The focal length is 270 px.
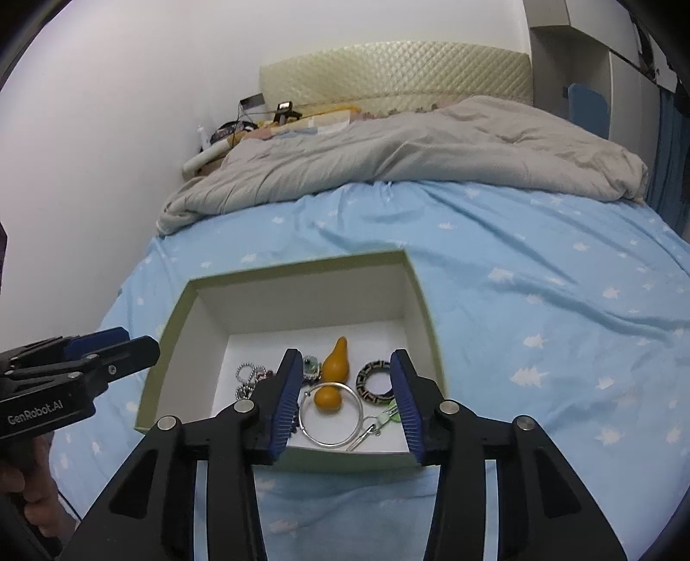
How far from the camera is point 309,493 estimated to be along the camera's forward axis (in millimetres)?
183

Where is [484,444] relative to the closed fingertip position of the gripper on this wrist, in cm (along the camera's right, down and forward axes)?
(4.0, 0.9, -7.0)

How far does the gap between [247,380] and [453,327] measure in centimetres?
24.9

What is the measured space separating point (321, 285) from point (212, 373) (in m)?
0.17

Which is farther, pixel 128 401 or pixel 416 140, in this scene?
pixel 416 140

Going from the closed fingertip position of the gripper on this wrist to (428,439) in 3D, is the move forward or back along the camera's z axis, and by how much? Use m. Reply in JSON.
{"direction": "back", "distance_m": 0.063}

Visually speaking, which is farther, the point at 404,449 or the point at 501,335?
the point at 501,335

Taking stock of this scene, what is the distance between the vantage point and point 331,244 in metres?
0.44

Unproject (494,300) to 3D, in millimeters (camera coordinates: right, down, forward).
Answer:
(196, 16, 300)

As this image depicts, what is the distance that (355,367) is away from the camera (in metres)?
0.28

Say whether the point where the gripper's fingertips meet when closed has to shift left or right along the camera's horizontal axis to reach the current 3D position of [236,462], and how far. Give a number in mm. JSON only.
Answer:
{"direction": "left", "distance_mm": 28}

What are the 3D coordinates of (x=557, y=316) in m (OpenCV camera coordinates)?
(0.277, 0.038, 0.257)

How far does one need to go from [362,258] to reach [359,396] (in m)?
0.14

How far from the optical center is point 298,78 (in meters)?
1.20

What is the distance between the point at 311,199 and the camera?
586 mm

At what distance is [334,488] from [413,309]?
181 millimetres

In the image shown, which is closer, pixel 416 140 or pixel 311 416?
pixel 311 416

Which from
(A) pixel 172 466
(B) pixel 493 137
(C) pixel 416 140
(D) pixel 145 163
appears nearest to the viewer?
(A) pixel 172 466

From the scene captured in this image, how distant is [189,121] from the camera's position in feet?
3.92

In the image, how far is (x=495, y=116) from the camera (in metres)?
0.73

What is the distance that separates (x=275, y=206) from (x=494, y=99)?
1.02 meters

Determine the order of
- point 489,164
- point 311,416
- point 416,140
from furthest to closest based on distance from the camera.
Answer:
point 416,140
point 489,164
point 311,416

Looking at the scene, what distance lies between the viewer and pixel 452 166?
51.3 centimetres

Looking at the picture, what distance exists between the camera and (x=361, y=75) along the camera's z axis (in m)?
1.17

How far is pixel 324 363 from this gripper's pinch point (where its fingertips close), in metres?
0.15

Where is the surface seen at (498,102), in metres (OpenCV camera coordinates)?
(0.649, -0.769, 0.754)

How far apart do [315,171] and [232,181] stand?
253 millimetres
